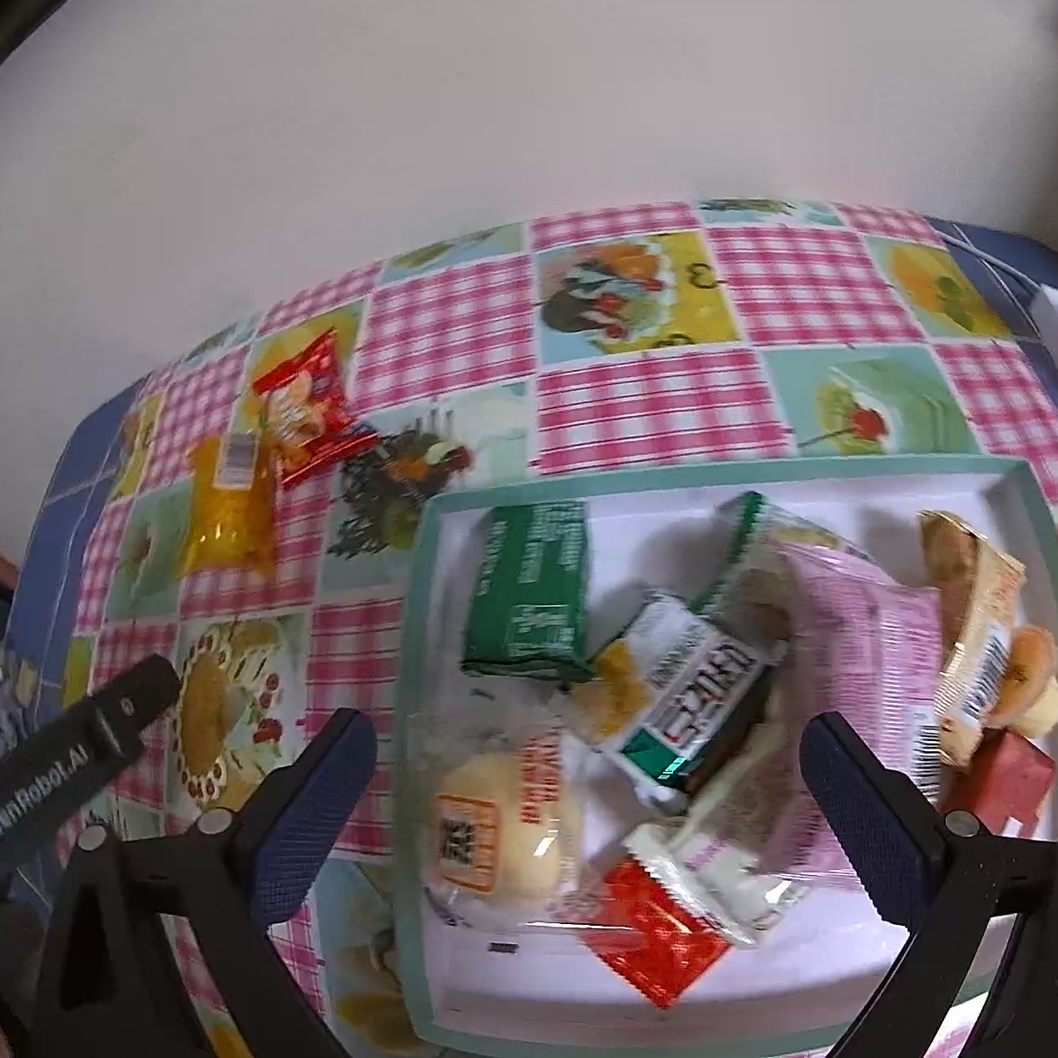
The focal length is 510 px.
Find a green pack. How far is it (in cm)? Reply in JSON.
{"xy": [529, 597], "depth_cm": 18.1}
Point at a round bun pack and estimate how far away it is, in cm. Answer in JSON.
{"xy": [505, 824], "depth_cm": 13.8}
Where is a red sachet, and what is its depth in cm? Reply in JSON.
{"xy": [653, 941], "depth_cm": 14.7}
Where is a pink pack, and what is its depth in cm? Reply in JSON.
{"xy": [882, 633], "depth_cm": 12.4}
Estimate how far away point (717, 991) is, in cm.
14.1
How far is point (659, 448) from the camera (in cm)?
24.4
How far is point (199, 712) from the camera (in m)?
0.226
